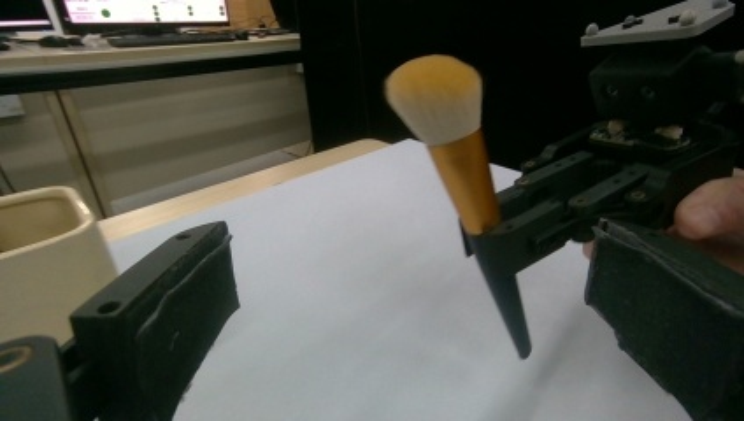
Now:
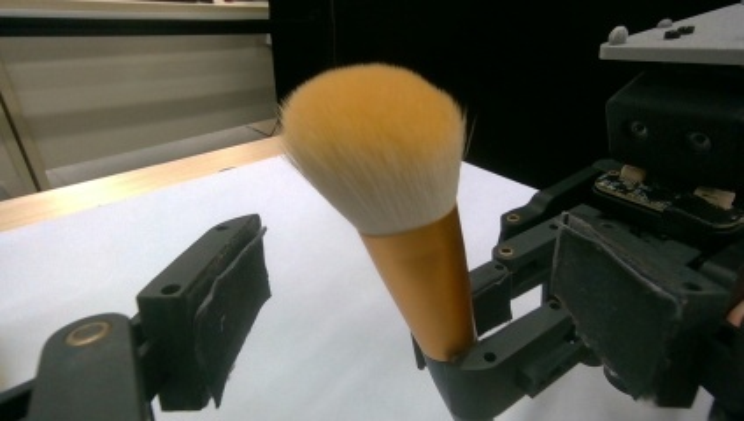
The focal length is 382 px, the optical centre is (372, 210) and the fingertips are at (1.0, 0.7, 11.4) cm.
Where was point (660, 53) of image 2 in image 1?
[620, 38]
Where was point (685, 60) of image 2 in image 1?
[635, 40]
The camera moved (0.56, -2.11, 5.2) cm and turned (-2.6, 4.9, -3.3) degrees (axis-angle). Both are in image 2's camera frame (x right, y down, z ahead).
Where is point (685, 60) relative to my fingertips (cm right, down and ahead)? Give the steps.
In image 1: (635, 40)
Lens distortion: small
Corrected for the turn = (635, 40) rotated by (2.6, -4.9, 3.3) degrees = (603, 43)
Parallax in x = 603 - 685 = -82 px
Pixels from centre = 603 - 372 = 231 px
Depth = (focal length * move right - pixels from centre * move ahead) / parallax = (382 * 0.56 - 231 * 5.2) / (-82) = (213.92 - 1201.2) / (-82) = -987.28 / (-82) = 12.0 cm
Right of the camera = (x - centre x) * depth / focal length = (685 - 372) * 12.0 / 382 = 9.8 cm
Down from the camera = (y - centre y) * depth / focal length = (60 - 210) * 12.0 / 382 = -4.7 cm
From the fingertips = (right, down, depth) - fingertips = (9.8, -4.7, 12.0) - (1.0, 0.7, 11.4) = (8.8, -5.4, 0.6) cm
Between the fingers? no
